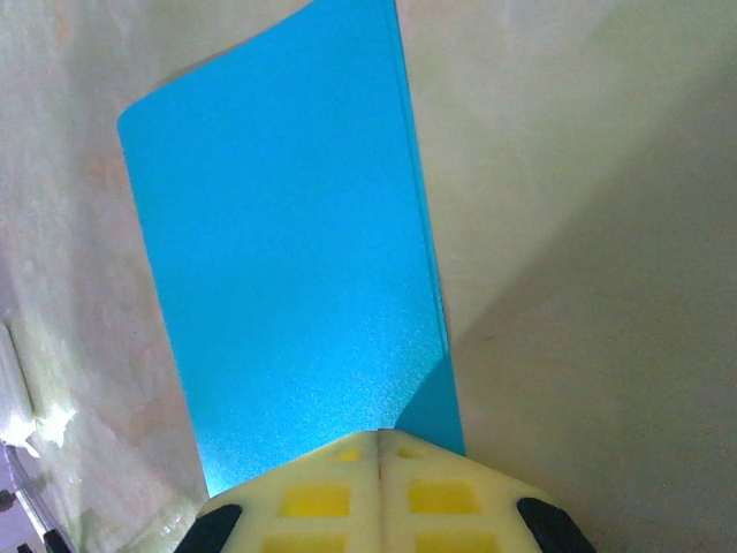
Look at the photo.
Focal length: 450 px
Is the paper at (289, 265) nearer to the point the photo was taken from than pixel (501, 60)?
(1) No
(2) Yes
1
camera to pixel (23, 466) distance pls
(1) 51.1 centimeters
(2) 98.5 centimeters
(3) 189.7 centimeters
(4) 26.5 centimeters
1
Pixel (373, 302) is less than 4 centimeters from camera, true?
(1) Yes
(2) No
2
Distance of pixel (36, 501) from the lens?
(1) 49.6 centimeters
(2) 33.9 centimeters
1
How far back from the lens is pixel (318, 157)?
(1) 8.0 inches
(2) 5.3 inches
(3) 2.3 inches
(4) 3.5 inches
4
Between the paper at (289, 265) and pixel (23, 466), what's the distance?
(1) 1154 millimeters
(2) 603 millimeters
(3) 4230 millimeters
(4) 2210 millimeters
2
